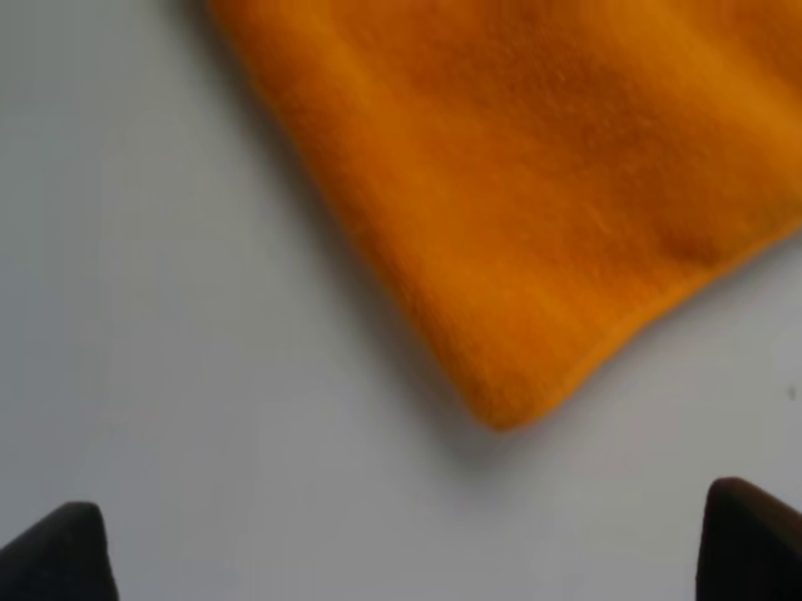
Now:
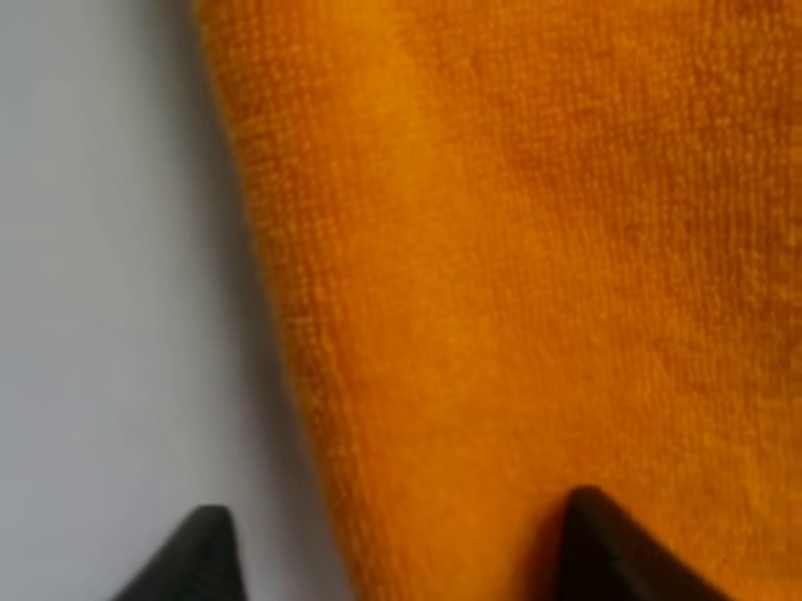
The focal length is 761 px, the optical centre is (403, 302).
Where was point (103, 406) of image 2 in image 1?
[248, 289]
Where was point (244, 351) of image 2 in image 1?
[314, 231]
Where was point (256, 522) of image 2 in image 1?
[351, 332]
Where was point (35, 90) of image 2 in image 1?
[164, 121]
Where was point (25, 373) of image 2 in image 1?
[200, 283]
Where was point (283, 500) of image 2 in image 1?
[362, 313]
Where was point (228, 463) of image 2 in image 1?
[325, 301]
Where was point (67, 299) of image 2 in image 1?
[211, 232]
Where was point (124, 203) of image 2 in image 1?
[226, 167]
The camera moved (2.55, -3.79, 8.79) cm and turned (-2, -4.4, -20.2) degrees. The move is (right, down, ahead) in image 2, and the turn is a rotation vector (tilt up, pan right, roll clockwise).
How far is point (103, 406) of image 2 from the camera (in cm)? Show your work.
Match in image 1: (248, 289)
Lens distortion: small
Corrected for the turn = (248, 289) rotated by (2, 4.4, 20.2) degrees = (325, 221)
Parallax in x = 325 - 103 = 222 px
Pixels from centre = 325 - 403 = -78 px
Depth = (focal length * move right - pixels from centre * move ahead) / parallax = (761 * 2.55 - (-78) * 8.79) / 222 = (1940.55 - (-685.62)) / 222 = 2626.17 / 222 = 11.8 cm
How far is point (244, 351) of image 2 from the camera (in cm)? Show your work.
Match in image 1: (314, 231)
Lens distortion: small
Corrected for the turn = (314, 231) rotated by (2, 4.4, 20.2) degrees = (406, 189)
Parallax in x = 406 - 244 = 162 px
Pixels from centre = 406 - 403 = 3 px
Depth = (focal length * move right - pixels from centre * move ahead) / parallax = (761 * 2.55 - 3 * 8.79) / 162 = (1940.55 - 26.37) / 162 = 1914.18 / 162 = 11.8 cm
